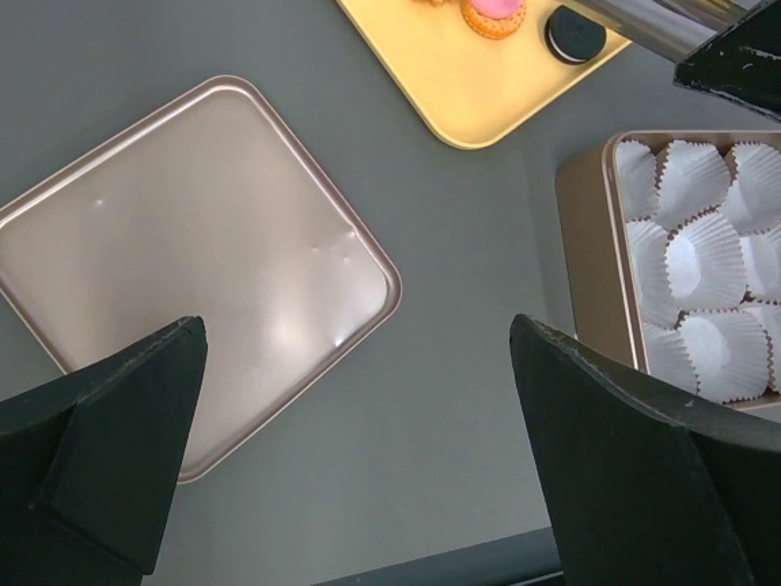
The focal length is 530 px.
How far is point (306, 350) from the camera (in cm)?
32.7
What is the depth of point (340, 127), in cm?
35.3
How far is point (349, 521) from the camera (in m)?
0.321
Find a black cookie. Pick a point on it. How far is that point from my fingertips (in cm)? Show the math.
Where the fingertips would meet: at (356, 329), depth: about 14.9 cm
Black cookie: at (573, 38), depth: about 39.0 cm
Ahead = object depth - fingertip depth = 39.0 - 14.9 = 24.1 cm
Right of the fingertips: about 16.3 cm
Down from the fingertips: about -18.4 cm
Distance = sqrt(ahead^2 + right^2 + down^2) = sqrt(24.1^2 + 16.3^2 + (-18.4)^2) = 34.4 cm
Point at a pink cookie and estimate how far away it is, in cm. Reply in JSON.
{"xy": [489, 0], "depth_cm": 37.0}
